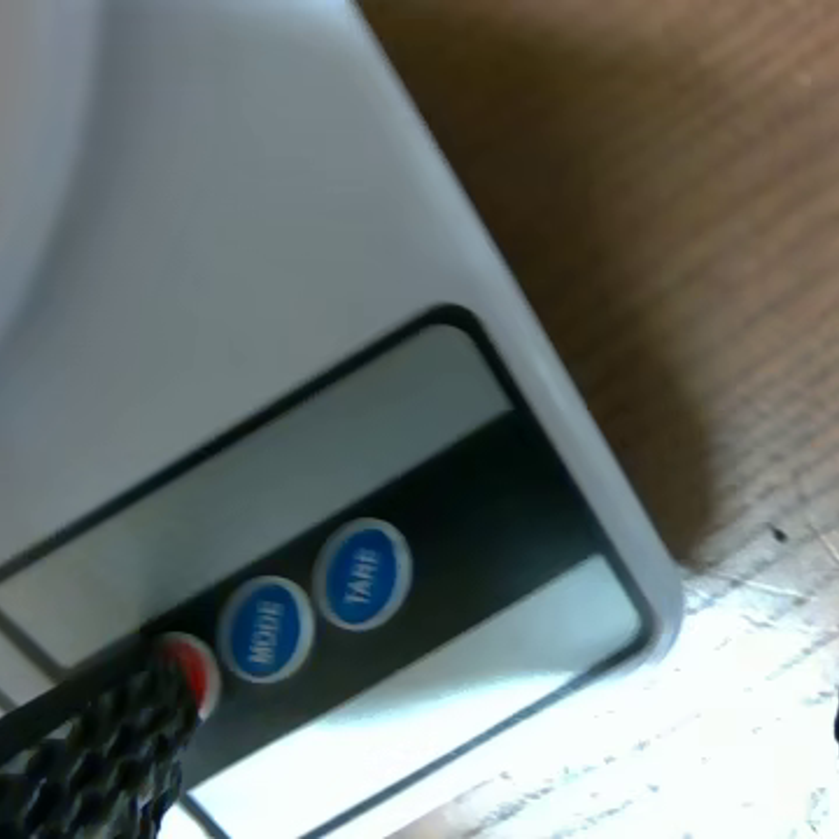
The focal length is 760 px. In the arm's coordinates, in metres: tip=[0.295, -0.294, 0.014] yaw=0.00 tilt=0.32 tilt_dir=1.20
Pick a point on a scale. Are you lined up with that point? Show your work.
Scale: at (262, 455)
Where the gripper would land: (506, 665)
Offset right in the picture: about -0.029 m
Offset up in the picture: about 0.030 m
Picture right, in the arm's axes = (cos(yaw), sin(yaw)) = (cos(0.00), sin(0.00)) = (1.000, 0.000)
Picture up, in the arm's axes = (-sin(yaw), cos(yaw)) = (0.000, 1.000)
Move = offset right * picture right + offset up * picture up = -0.029 * (1.000, 0.000) + 0.030 * (0.000, 1.000) = (-0.029, 0.030) m
Target = tip + move = (0.295, -0.294) + (-0.029, 0.030) = (0.266, -0.264) m
Length of the move = sqrt((-0.029)^2 + 0.030^2) = 0.042 m
Lined up (within 0.02 m)? 0.042 >= 0.02, so no
